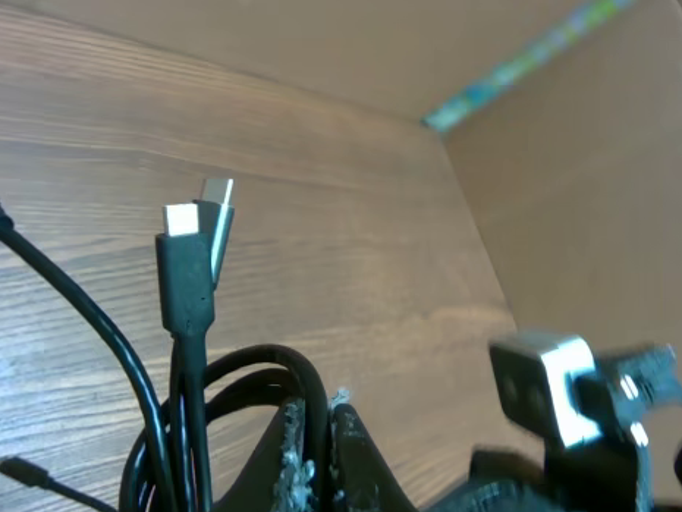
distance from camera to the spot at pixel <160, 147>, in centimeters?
About 51.5 centimeters.
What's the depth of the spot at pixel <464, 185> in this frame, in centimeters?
About 95.7 centimeters.
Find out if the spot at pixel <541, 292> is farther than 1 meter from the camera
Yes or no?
No.
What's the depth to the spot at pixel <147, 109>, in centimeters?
About 52.5 centimeters.
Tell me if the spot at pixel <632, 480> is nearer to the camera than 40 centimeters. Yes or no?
Yes.
